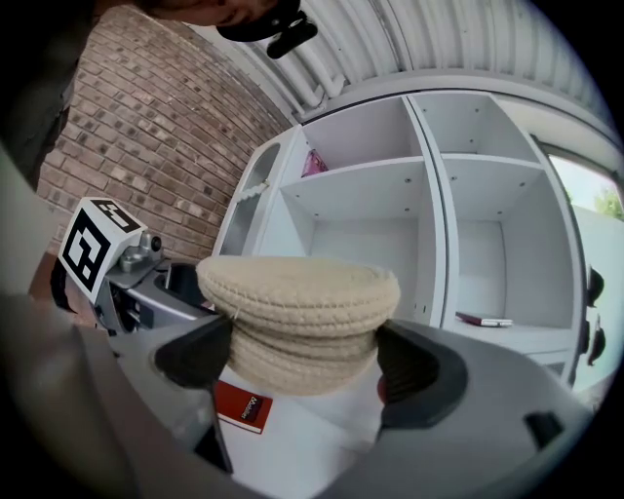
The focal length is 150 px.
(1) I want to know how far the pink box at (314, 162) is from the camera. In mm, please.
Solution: 540 mm
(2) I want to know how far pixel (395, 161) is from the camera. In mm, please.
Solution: 250 mm
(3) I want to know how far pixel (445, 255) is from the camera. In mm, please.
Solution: 164 mm
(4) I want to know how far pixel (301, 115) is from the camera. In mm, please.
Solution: 896 mm
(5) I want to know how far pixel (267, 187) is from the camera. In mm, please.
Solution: 441 mm
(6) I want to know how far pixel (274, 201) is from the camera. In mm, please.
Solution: 425 mm
